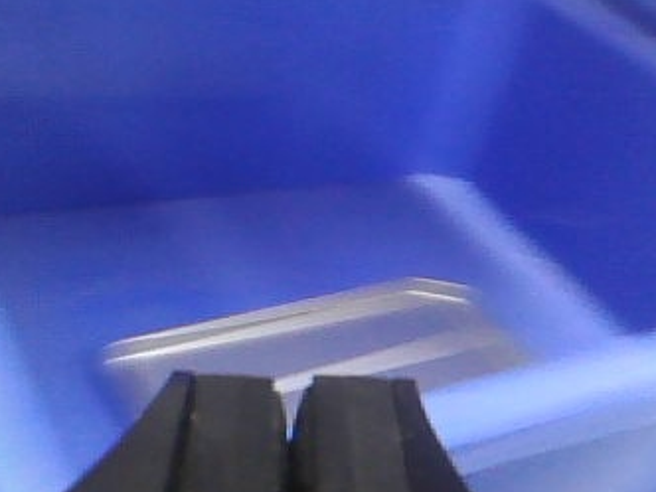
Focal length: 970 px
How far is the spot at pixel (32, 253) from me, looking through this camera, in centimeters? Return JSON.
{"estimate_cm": 54.6}
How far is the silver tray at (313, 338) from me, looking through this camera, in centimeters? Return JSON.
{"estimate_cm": 54.5}
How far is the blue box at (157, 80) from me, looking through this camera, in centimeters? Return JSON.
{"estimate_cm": 55.4}
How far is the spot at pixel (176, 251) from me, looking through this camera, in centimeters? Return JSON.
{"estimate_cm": 57.9}
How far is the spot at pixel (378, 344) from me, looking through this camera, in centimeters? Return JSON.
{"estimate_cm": 55.6}
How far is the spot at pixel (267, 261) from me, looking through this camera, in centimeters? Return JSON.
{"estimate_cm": 59.6}
